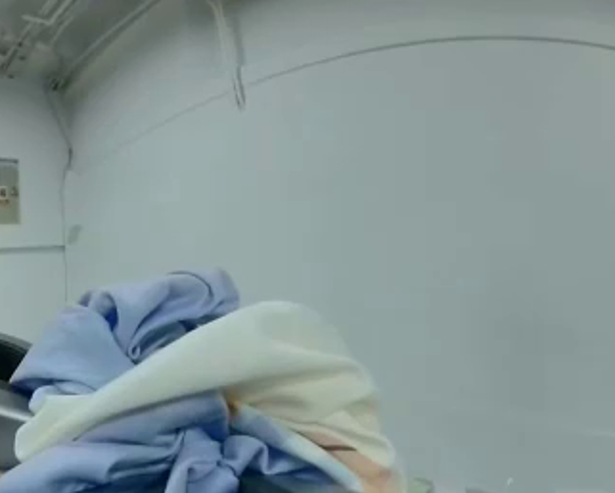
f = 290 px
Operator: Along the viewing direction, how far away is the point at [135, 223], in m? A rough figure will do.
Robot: 1.70 metres
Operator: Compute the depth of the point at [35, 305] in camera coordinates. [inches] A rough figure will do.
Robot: 63 inches
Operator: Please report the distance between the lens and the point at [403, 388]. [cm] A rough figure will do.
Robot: 119 centimetres
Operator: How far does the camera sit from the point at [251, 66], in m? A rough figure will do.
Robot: 1.49 metres
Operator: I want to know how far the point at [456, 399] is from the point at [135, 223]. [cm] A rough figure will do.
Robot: 202 centimetres
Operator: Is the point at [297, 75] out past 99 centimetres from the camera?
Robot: yes
